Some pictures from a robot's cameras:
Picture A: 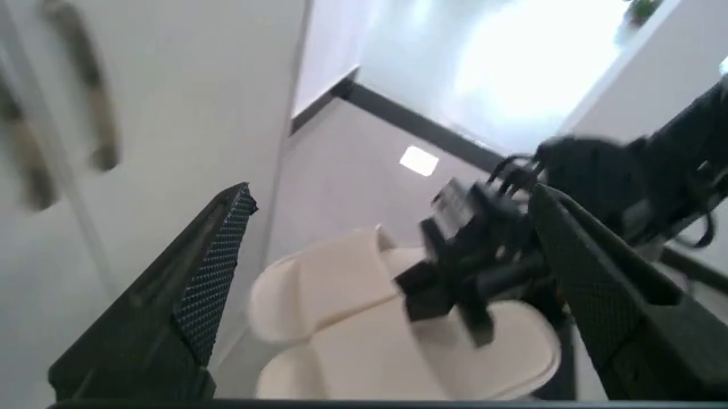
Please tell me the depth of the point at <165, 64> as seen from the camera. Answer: 22.8 centimeters.
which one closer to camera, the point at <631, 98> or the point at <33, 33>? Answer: The point at <33, 33>.
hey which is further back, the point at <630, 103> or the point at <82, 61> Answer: The point at <630, 103>.
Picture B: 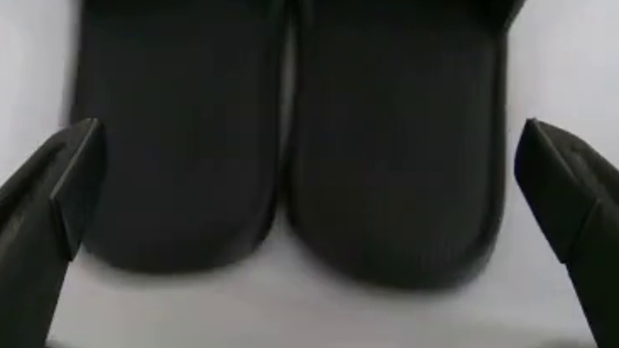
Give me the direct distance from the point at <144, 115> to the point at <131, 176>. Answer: 2.5 centimeters.
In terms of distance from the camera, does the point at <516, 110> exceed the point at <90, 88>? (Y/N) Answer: Y.
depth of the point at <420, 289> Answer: 19.8 centimeters.
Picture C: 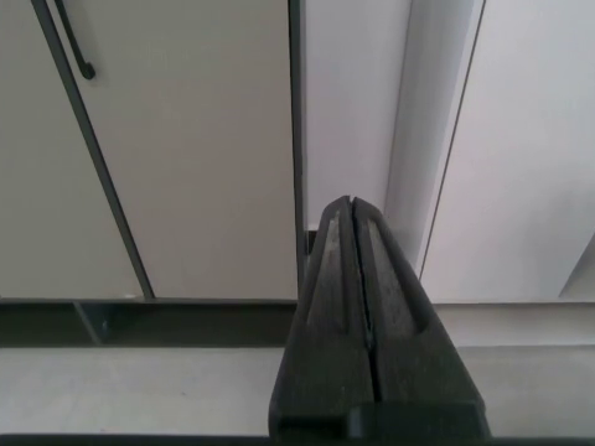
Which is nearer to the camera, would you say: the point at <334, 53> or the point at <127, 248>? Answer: The point at <127, 248>.
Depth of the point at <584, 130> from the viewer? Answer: 46.5 centimeters.
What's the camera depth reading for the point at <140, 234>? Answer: 57.2 centimeters.
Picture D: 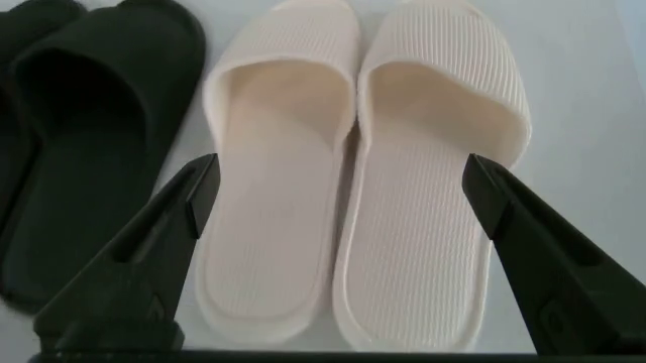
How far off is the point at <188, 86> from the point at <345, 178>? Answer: 15.8 centimeters.
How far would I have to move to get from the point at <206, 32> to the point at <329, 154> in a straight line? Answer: 17.5 centimeters.
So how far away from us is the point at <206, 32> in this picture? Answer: 30.8 centimeters.
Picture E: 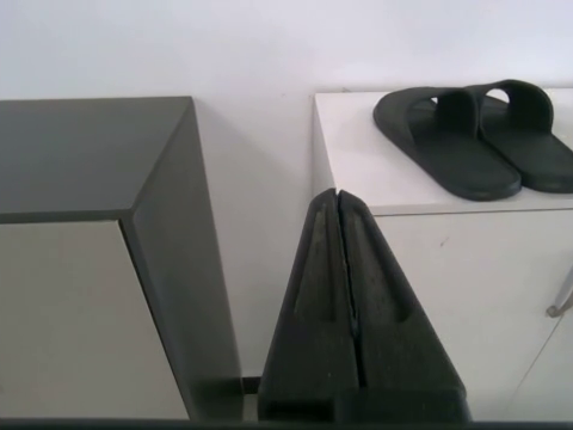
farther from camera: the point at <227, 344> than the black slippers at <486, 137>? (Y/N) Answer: Y.
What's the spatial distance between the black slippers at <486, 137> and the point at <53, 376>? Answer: 53.6 centimeters.
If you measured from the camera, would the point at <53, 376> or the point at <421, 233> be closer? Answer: The point at <421, 233>.
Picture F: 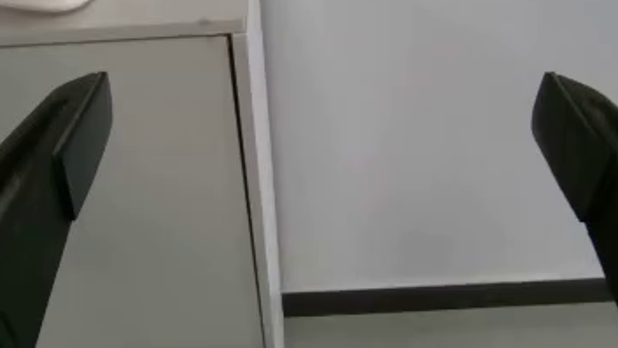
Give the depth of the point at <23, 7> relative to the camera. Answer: 38.7 centimeters.
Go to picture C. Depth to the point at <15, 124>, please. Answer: 47.3 centimeters.
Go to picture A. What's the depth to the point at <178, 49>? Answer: 23.3 centimeters.
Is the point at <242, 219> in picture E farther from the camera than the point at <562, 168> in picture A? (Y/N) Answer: Y.
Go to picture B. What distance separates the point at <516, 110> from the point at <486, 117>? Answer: 4.1 centimeters.
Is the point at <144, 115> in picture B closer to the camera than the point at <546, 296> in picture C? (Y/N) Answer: Y.
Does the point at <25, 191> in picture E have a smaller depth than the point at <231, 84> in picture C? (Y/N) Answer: Y.
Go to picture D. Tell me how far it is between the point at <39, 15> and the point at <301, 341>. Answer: 37.0 centimeters.
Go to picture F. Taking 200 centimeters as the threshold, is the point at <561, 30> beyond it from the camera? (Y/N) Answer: N.
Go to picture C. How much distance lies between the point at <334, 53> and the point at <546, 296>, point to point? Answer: 54.6 centimeters.
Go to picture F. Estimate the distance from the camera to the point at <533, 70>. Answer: 79.8 centimeters.
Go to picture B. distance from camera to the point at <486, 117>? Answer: 21.1 centimeters.
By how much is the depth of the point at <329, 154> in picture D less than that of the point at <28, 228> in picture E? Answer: 6.1 centimeters.
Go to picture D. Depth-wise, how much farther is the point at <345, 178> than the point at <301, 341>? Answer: 4.9 centimeters.
